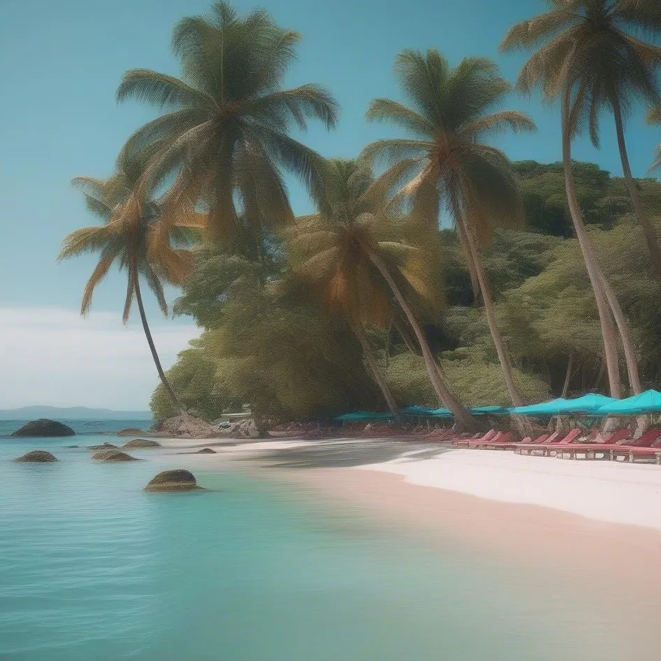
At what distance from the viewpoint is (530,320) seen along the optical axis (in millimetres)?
30783

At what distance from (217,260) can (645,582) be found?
2892 centimetres

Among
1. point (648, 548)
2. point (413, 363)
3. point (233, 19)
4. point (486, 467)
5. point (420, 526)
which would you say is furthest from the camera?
point (413, 363)

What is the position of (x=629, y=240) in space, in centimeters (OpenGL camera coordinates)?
(1082, 325, -2603)

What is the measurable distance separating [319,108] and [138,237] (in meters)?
15.5

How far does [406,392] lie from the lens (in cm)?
3611

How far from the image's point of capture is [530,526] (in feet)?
35.4

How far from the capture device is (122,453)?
27111mm

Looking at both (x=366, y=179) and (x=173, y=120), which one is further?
(x=366, y=179)

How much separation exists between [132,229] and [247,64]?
14491 mm

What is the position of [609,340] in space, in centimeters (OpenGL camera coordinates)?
(763, -27, -1971)

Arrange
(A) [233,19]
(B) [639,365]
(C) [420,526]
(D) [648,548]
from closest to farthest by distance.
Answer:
(D) [648,548] → (C) [420,526] → (A) [233,19] → (B) [639,365]

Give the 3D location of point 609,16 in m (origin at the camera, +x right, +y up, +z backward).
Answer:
(7.64, 8.60, -19.62)

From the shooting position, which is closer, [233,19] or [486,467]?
[486,467]

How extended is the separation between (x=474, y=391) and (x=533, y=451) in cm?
1033

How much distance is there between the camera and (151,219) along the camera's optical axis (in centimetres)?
3651

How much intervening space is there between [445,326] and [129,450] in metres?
16.6

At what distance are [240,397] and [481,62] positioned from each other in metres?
20.1

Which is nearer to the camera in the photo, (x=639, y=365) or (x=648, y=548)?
(x=648, y=548)

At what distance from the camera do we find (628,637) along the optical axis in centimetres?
574

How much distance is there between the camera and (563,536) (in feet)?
32.5

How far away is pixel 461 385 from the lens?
32.3 metres

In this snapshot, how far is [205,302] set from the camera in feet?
115
